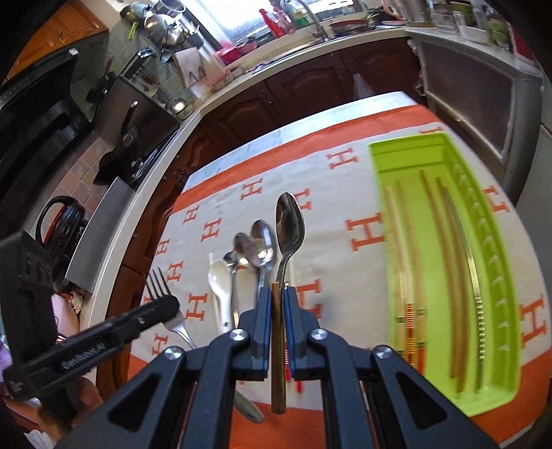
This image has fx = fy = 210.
Measured from the camera, is the point at (160, 175) farther than the point at (447, 247)?
A. No B. Yes
Answer: B
Camera distance of the point at (277, 101)?
A. 83 centimeters B. 160 centimeters C. 22 centimeters D. 43 centimeters
Answer: A
What's the straight distance from the point at (409, 207) over to the point at (329, 246)?
A. 20 centimeters B. 11 centimeters C. 69 centimeters D. 38 centimeters
Answer: B
Hey, which is nearer the camera, the point at (132, 127) or the point at (409, 207)?
A. the point at (132, 127) B. the point at (409, 207)
Answer: B
What distance is there between the point at (160, 175) and the point at (116, 323)?
A. 28 centimeters B. 61 centimeters C. 6 centimeters D. 13 centimeters
Answer: B
How far away does the point at (116, 323) sit from the point where this was shot?
A. 20 centimeters B. 12 centimeters
Answer: B
Please report the distance between the lens and the point at (329, 246).
A. 24 centimeters B. 100 centimeters C. 202 centimeters D. 49 centimeters
Answer: A
What's the 3D distance the point at (277, 101) to the point at (447, 247)?
A. 190 centimeters B. 94 centimeters
Answer: B
